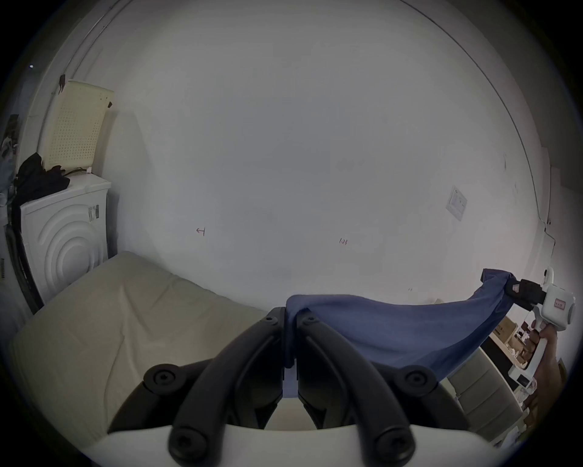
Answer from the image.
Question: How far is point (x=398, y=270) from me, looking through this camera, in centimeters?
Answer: 85.1 centimeters

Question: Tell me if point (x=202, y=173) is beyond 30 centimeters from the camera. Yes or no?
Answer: yes

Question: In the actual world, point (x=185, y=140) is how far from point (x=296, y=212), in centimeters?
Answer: 61.5 centimeters

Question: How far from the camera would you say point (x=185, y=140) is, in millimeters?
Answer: 612 millimeters

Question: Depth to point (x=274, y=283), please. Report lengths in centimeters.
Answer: 82.5 centimeters

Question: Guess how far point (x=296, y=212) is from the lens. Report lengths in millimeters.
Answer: 732 millimeters

